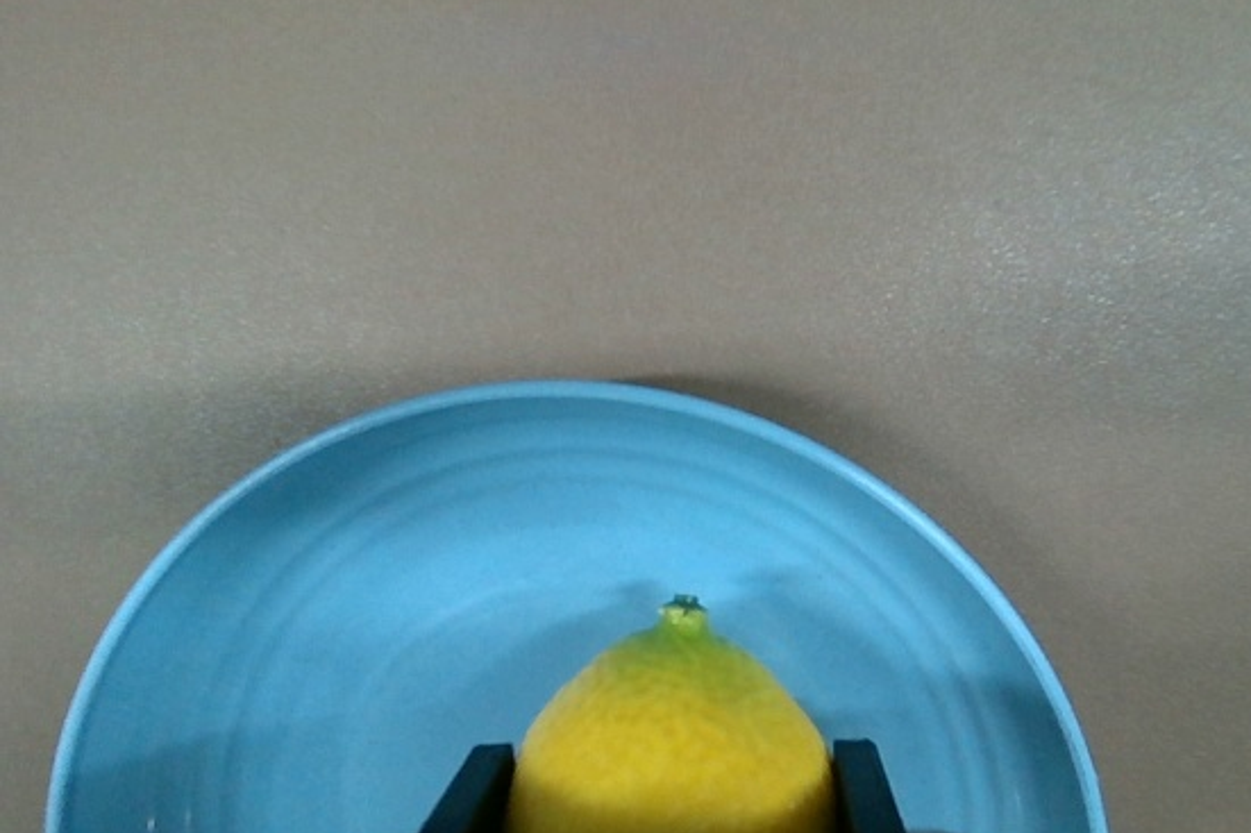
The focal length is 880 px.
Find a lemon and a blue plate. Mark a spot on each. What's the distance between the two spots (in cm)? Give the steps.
Lemon: pixel (668, 822), depth ≈ 12.1 cm
Blue plate: pixel (375, 611), depth ≈ 17.2 cm
Gap in the image plane ≈ 6.4 cm
Depth gap = 17.2 - 12.1 = 5.1 cm
Total distance = sqrt(gap in the image plane^2 + depth gap^2) = sqrt(6.4^2 + 5.1^2) = 8.2 cm
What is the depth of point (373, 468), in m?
0.16
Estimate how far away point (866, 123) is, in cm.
16.9
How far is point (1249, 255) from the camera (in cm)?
16.9
